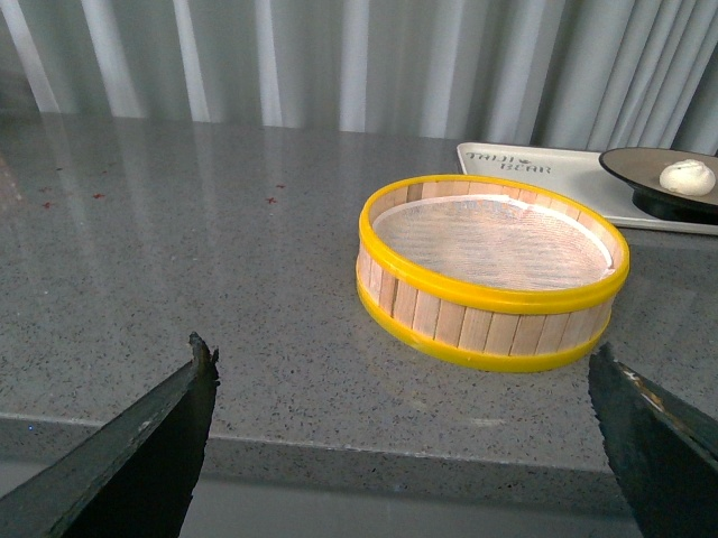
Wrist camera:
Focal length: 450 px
Check whether the yellow-rimmed wooden steamer basket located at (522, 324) sits less than 10 cm away from the jaw tips. (yes/no)
No.
